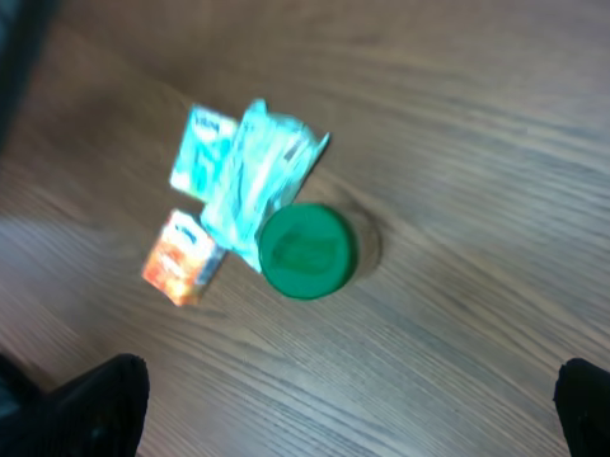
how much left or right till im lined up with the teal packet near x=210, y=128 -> Left: 13.2 centimetres.
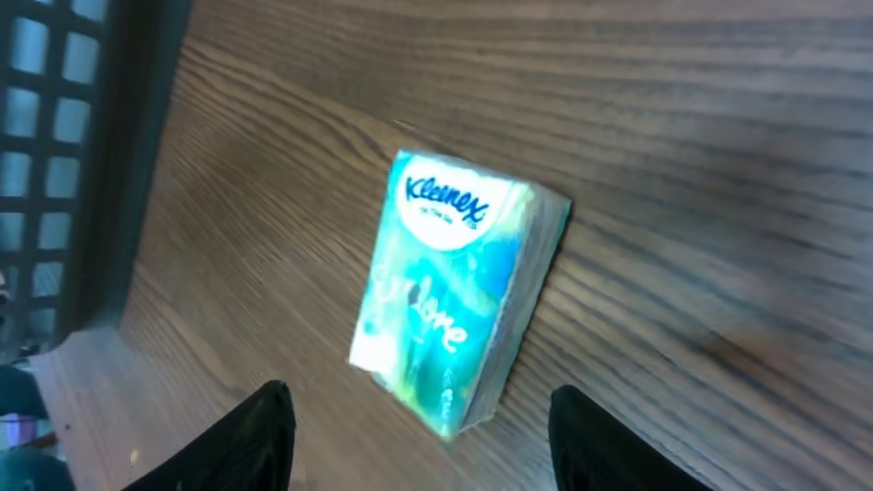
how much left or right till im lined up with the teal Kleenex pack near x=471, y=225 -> Right: 1.0 centimetres.
